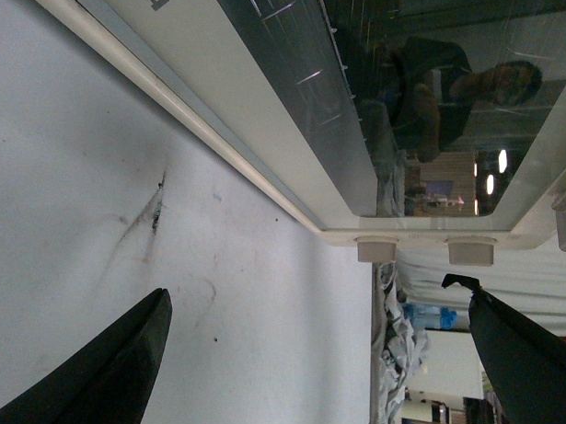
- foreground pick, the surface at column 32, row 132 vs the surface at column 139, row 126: The surface at column 32, row 132
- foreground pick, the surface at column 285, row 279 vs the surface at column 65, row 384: The surface at column 65, row 384
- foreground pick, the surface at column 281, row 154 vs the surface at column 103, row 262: The surface at column 103, row 262
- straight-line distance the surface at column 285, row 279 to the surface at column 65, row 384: 26.4 centimeters
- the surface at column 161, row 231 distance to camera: 17.1 centimeters
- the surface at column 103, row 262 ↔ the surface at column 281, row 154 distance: 9.3 centimeters
